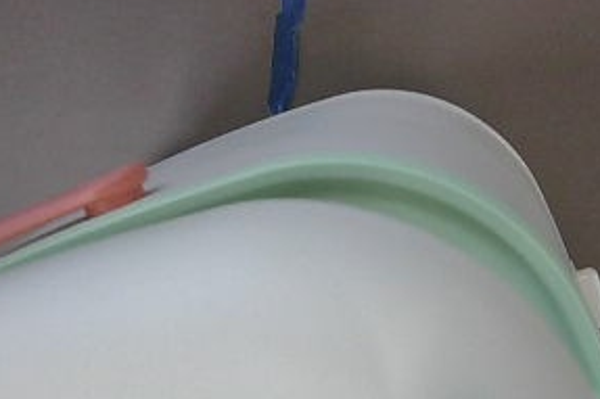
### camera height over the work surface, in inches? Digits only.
14.2

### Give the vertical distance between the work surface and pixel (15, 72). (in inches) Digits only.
0.0

